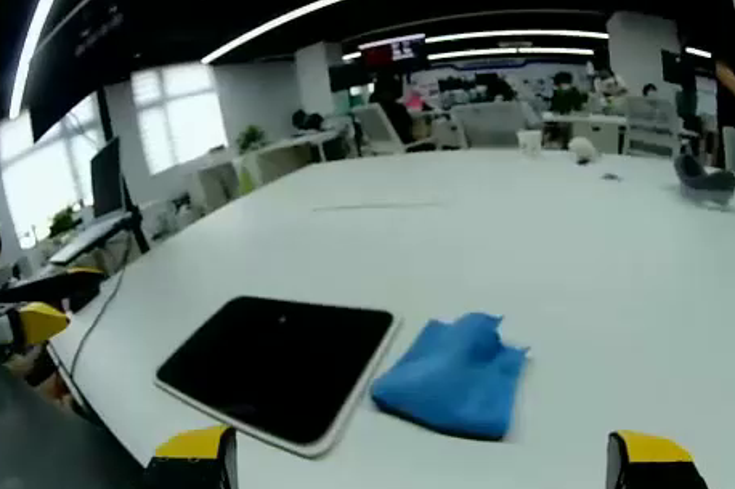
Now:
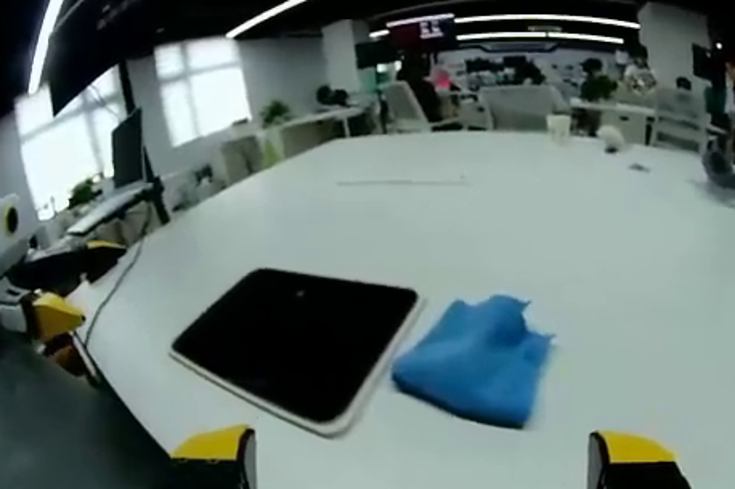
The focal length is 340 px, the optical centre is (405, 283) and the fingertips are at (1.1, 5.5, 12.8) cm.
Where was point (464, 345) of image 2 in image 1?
[440, 363]
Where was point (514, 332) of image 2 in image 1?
[489, 348]
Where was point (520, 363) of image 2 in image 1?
[497, 377]
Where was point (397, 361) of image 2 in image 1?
[375, 382]
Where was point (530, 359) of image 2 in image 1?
[506, 373]
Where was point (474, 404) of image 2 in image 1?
[452, 420]
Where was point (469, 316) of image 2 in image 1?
[444, 335]
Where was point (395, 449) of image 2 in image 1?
[377, 467]
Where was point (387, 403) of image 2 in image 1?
[367, 423]
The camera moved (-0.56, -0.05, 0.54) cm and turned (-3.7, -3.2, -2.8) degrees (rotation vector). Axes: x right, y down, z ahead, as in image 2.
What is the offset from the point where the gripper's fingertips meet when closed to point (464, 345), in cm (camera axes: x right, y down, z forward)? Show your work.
In image 1: (440, 363)
Lens distortion: small
With the camera's turn undone = (440, 363) rotated by (3.7, 3.2, 2.8) degrees = (455, 343)
Shift in x = 455 - 464 = -9 px, too small to triangulate
Depth by eye ≈ 22.6 cm
Right of the camera = (x - centre x) · depth / focal length = (464 - 405) · 22.6 / 340 = 3.9 cm
Down from the camera = (y - centre y) · depth / focal length = (345 - 283) · 22.6 / 340 = 4.1 cm
Offset = (right, down, depth) - fingertips = (3.9, 4.1, 22.6) - (1.1, 5.5, 12.8) = (2.8, -1.4, 9.8) cm
Between the fingers? no
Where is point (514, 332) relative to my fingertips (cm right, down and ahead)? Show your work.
In image 1: (489, 348)
Lens distortion: small
With the camera's turn undone = (489, 348) rotated by (3.7, 3.2, 2.8) degrees = (506, 331)
Shift in x = 506 - 514 = -8 px, too small to triangulate
Depth by eye ≈ 23.9 cm
Right of the camera ≈ 8.0 cm
Down from the camera ≈ 3.6 cm
Offset = (right, down, depth) - fingertips = (8.0, 3.6, 23.9) - (1.1, 5.5, 12.8) = (6.9, -1.9, 11.1) cm
Between the fingers? no
